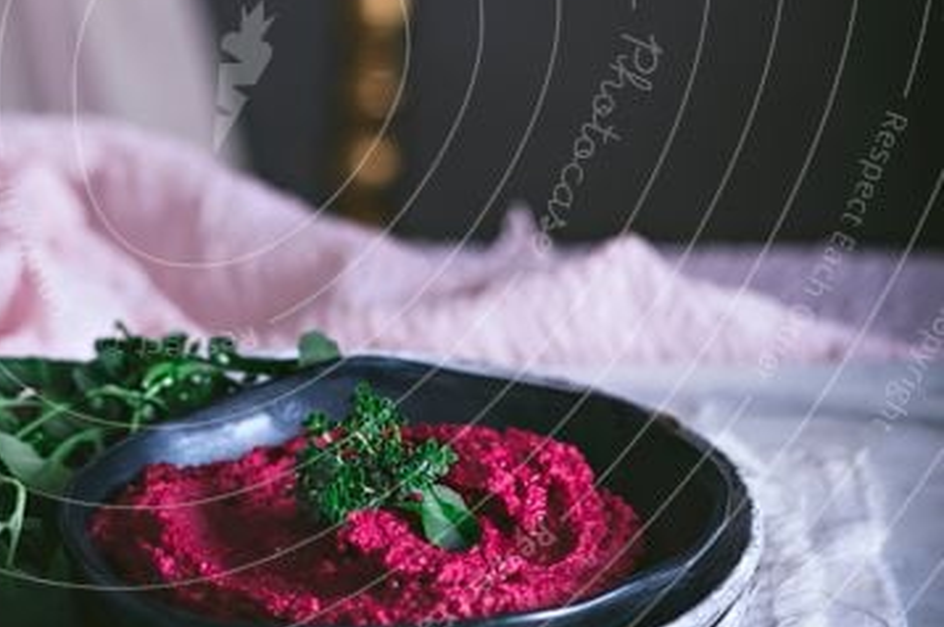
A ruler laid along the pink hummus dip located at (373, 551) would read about 0.152 metres.
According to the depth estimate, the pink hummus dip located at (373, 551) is 0.912 metres from the camera.
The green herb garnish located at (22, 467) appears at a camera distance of 0.996 metres.
